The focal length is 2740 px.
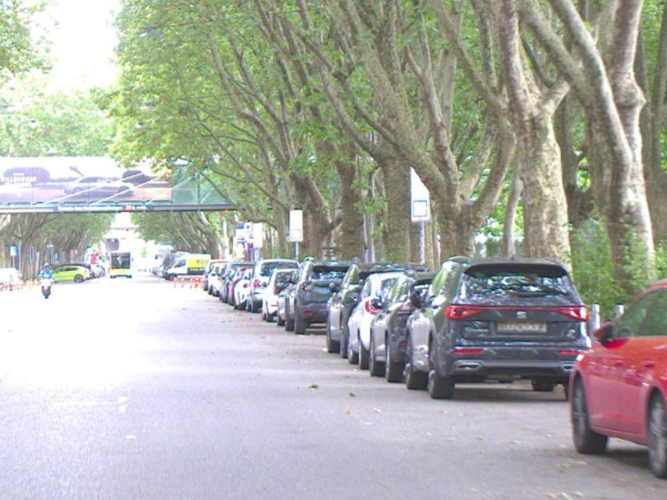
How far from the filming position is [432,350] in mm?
34315

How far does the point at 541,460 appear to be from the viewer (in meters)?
21.4

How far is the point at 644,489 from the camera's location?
18.9 meters

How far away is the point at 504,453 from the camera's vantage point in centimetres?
2239

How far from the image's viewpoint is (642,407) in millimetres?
20803

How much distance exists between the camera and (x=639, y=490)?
744 inches

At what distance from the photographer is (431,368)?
114 feet

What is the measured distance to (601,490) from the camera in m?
18.9
